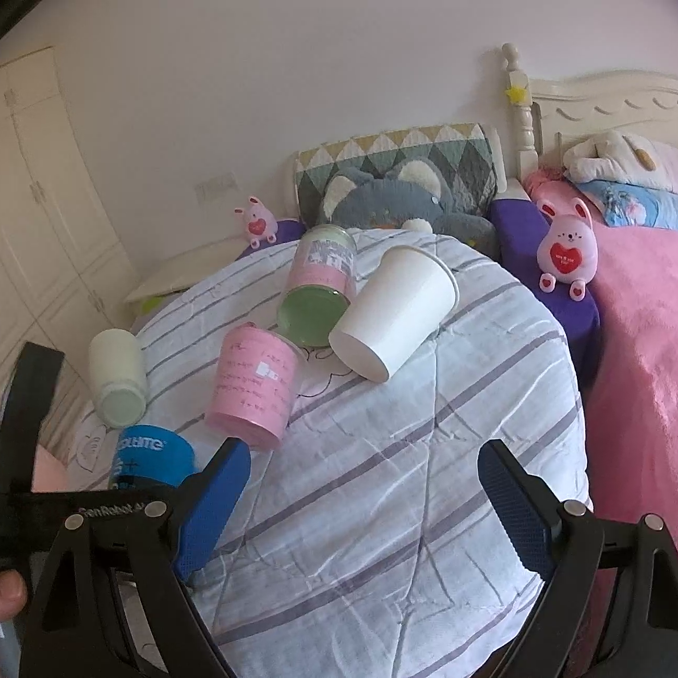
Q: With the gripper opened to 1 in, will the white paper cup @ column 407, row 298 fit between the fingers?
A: no
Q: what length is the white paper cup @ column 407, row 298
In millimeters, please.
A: 104 mm
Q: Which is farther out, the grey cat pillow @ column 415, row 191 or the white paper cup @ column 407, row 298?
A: the grey cat pillow
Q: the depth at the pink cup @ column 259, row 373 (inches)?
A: 7.9 in
